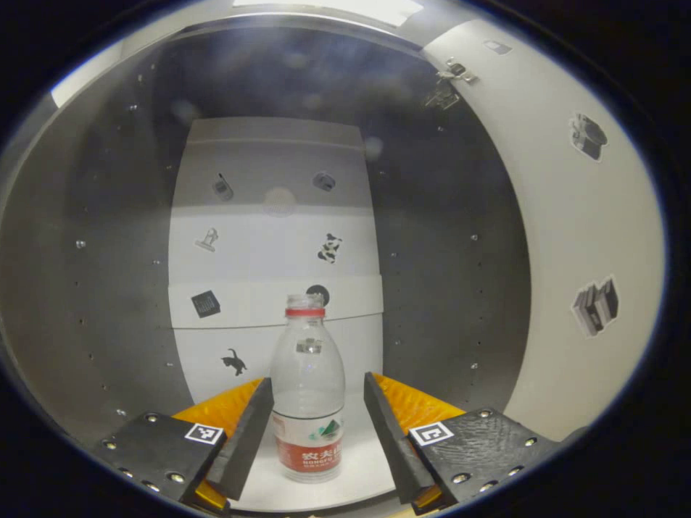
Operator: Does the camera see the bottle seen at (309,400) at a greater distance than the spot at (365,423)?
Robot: nope
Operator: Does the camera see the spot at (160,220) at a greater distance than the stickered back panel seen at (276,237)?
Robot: nope
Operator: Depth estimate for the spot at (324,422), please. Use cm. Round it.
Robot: 13
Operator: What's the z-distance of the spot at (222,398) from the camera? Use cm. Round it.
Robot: 10
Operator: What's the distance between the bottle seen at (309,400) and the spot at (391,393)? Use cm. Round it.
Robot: 6
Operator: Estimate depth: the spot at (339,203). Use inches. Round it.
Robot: 17
